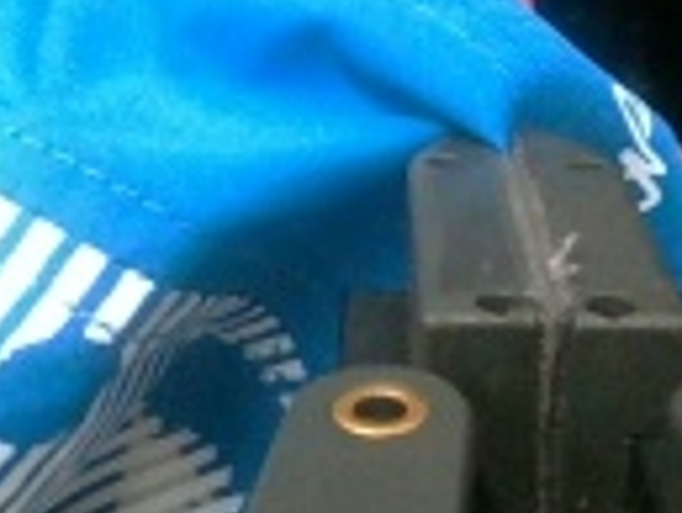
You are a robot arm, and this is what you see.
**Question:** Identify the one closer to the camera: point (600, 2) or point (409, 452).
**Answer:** point (409, 452)

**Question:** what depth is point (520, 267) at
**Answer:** 0.089 meters

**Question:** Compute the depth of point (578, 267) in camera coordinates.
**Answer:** 0.089 meters

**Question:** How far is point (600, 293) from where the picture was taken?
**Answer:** 0.085 meters

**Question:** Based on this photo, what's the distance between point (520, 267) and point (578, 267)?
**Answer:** 0.004 meters

